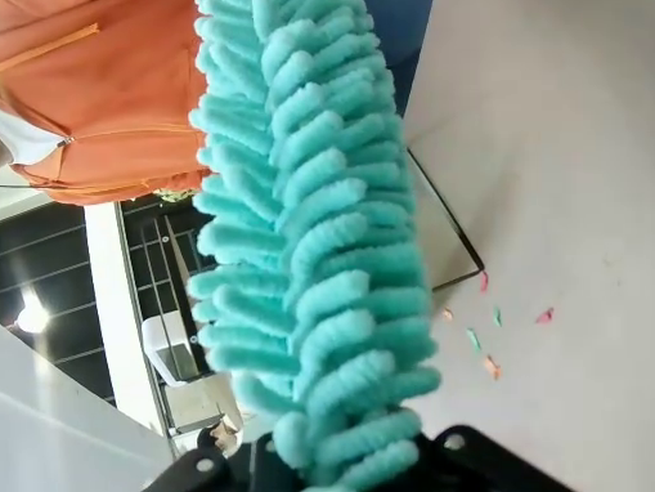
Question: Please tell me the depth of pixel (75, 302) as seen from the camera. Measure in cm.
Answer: The camera is 567.7 centimetres from pixel (75, 302).

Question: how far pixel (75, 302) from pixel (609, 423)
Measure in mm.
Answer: About 6514 millimetres, straight-line.

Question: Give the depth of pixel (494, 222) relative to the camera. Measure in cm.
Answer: Somewhere near 47.9 centimetres.

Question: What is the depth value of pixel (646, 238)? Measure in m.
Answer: Somewhere near 0.292 metres.

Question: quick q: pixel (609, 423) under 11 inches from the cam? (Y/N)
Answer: N

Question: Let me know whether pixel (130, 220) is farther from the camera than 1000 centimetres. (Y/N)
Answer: N

